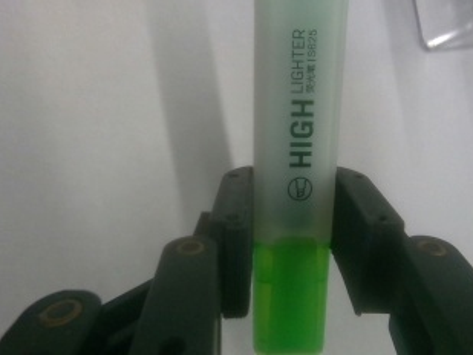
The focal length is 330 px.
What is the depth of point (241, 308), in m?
0.071
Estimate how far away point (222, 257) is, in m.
0.067
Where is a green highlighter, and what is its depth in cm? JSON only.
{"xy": [300, 14], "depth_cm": 7.1}
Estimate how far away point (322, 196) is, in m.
0.079
